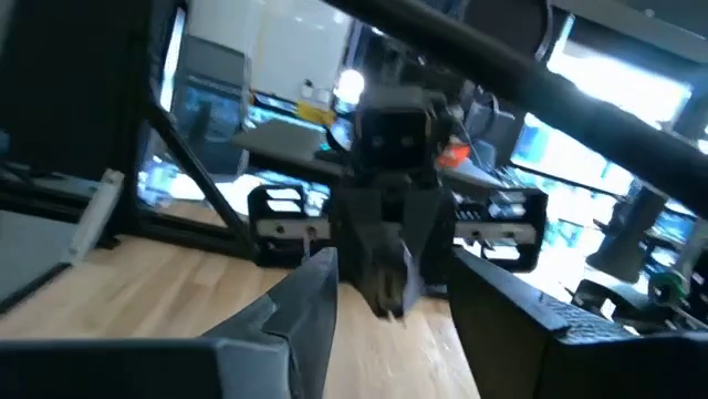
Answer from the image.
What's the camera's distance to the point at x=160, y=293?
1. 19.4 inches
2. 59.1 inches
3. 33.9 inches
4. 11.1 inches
1
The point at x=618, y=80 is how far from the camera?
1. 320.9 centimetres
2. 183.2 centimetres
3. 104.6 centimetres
1
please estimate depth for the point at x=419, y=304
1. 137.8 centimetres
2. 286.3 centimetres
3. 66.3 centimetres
3
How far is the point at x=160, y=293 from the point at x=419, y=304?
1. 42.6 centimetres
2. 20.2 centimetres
1
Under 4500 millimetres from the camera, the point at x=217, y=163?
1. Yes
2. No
1
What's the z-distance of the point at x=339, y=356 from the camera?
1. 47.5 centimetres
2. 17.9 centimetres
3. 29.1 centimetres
1
